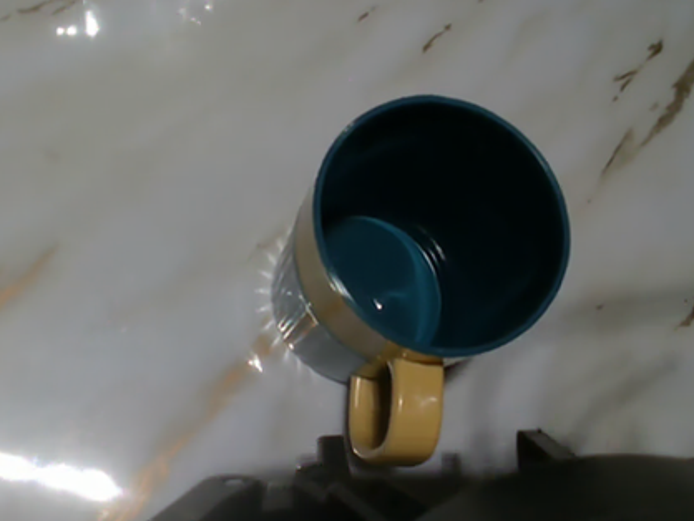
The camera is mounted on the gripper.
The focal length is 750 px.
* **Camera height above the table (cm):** 31
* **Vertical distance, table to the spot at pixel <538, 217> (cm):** 9
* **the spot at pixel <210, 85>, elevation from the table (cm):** 0
